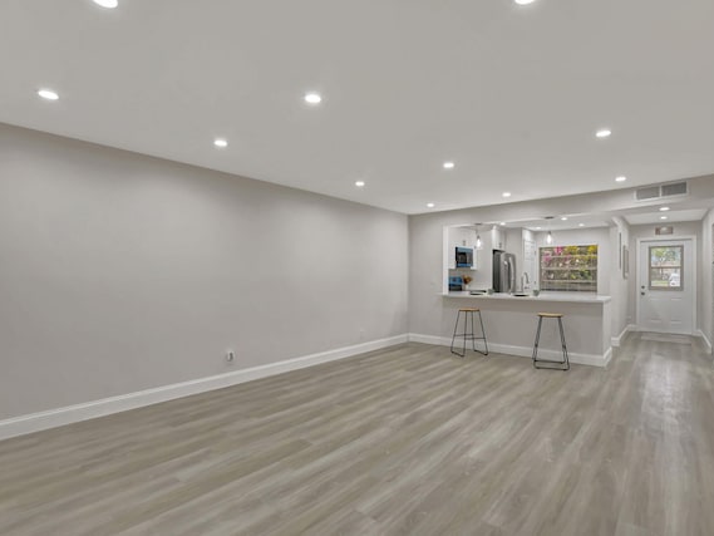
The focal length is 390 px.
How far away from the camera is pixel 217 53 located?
2246 millimetres

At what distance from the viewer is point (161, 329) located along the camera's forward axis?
13.9 feet

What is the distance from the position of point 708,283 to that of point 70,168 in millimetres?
10214

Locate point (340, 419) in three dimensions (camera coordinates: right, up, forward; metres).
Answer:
(-0.15, -1.40, 3.63)

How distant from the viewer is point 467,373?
5239 millimetres

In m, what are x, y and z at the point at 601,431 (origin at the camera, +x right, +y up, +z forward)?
(2.12, -1.41, 3.32)

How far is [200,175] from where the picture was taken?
15.1ft

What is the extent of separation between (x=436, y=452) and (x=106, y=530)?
6.89 ft

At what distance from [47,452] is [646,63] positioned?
4856 millimetres

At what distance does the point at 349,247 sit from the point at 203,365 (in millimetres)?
2885

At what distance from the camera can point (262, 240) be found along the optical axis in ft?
17.1

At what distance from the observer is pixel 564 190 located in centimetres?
537

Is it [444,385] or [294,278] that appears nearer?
[444,385]

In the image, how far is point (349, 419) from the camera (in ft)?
11.9

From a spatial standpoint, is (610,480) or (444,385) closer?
(610,480)

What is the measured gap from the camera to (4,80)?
8.60 ft

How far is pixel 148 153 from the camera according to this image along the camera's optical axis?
4.12 meters

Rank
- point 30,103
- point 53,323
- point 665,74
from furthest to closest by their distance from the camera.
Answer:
point 53,323
point 30,103
point 665,74

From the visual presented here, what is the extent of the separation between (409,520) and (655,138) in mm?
3626

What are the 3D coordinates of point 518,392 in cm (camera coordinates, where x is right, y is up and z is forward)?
(185, -142, 441)

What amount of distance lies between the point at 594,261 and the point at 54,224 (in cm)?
984

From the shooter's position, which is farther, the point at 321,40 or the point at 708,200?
the point at 708,200

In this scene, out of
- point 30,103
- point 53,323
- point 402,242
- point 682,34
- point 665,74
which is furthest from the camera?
point 402,242
